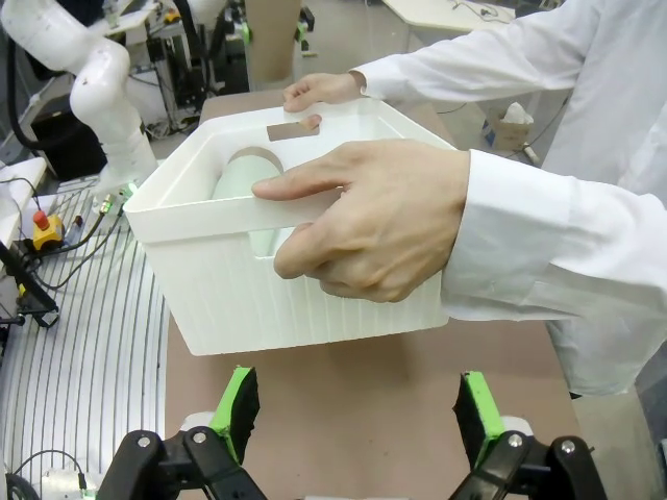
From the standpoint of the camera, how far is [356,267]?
0.673 feet

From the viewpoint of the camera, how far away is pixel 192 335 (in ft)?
1.069

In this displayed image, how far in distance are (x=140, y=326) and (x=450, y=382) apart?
1.967 ft

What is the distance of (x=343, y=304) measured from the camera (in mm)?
311

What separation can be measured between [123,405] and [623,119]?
36.50 inches

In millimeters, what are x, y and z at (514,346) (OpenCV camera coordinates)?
(284, 130, 532)

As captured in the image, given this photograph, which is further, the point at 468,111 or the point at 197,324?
the point at 468,111

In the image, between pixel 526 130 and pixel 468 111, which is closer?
pixel 526 130

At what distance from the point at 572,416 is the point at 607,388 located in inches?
5.41

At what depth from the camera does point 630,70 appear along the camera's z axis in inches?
12.54

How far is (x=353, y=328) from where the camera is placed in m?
0.328

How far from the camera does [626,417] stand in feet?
4.088

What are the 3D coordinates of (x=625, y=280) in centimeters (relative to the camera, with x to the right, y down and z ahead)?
(19.0, 1.1, 19.1)

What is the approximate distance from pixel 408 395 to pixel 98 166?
7.503ft

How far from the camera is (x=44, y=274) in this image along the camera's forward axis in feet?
2.458

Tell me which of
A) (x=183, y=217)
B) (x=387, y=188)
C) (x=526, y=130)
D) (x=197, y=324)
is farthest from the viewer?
(x=526, y=130)

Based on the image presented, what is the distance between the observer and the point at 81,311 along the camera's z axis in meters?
0.700
